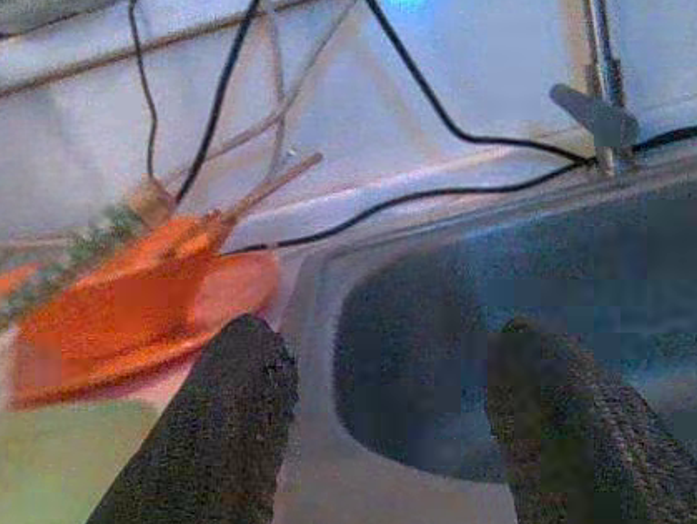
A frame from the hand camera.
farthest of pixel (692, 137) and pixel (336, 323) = pixel (692, 137)
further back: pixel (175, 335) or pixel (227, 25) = pixel (227, 25)
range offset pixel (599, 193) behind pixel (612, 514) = 45.4 cm
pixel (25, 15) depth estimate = 52.8 cm
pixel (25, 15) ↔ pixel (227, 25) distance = 15.7 cm
